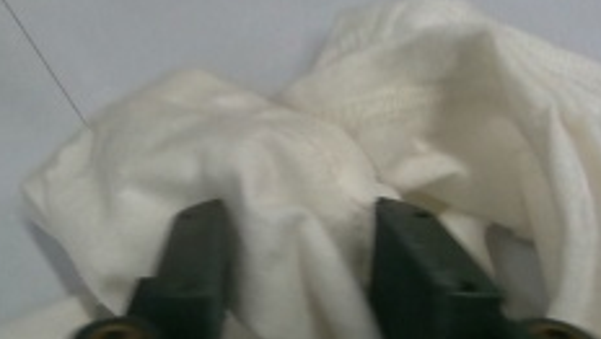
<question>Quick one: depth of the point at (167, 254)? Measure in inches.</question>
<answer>3.1 in</answer>
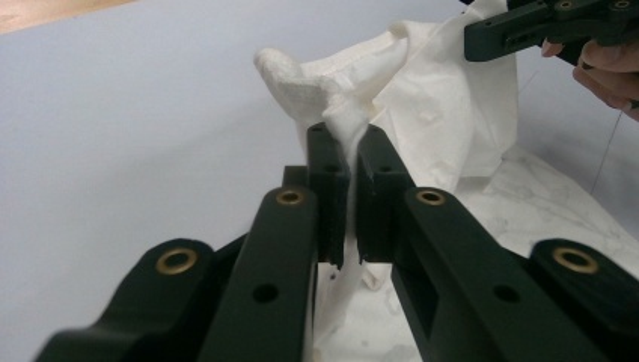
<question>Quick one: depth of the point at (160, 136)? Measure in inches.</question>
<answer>8.2 in</answer>
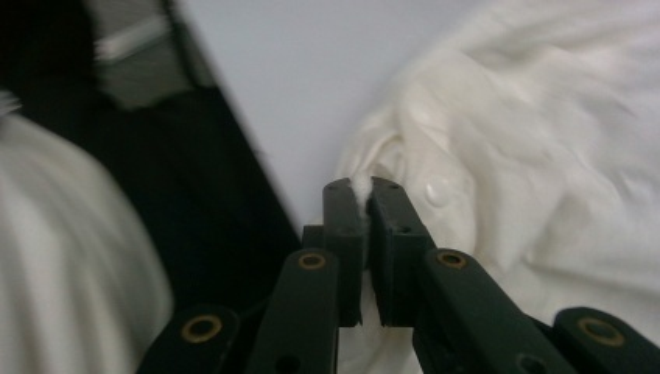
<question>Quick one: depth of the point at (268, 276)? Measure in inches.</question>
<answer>10.1 in</answer>
